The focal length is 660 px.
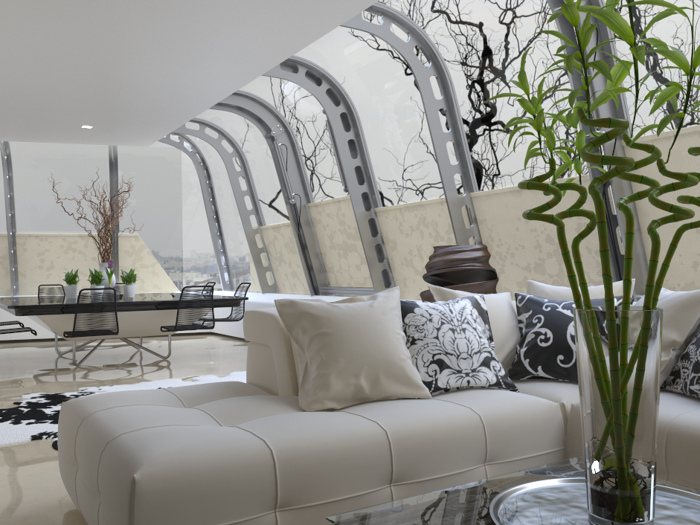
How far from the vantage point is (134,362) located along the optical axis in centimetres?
778

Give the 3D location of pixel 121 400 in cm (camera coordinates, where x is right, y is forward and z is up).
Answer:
(-99, 286, -60)

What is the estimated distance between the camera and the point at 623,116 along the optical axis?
458 centimetres

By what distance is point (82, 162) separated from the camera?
34.4 ft

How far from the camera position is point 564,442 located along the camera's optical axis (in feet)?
9.38

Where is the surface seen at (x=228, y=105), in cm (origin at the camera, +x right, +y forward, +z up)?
(-149, 809, 192)

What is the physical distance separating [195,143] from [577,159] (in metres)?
9.53

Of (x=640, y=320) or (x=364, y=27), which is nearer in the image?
(x=640, y=320)

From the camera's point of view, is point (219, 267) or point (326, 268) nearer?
point (326, 268)

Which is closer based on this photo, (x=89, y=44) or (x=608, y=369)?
(x=608, y=369)

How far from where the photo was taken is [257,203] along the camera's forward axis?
9.87 meters

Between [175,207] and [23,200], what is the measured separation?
7.68 feet

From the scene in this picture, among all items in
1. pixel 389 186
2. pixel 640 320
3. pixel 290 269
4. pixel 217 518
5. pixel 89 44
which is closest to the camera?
pixel 640 320

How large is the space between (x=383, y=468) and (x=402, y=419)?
0.75 feet

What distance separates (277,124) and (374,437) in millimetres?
6499

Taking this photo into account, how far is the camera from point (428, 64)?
597 centimetres

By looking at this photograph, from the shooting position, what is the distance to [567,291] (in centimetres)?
365

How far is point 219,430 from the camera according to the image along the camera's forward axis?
231 centimetres

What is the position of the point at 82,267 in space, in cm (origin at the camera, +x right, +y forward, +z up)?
(-442, 1087, -8)

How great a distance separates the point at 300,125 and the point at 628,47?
447cm

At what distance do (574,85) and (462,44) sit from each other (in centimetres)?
134

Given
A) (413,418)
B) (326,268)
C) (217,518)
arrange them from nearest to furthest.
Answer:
(217,518) → (413,418) → (326,268)

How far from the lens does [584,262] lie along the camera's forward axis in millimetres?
5169
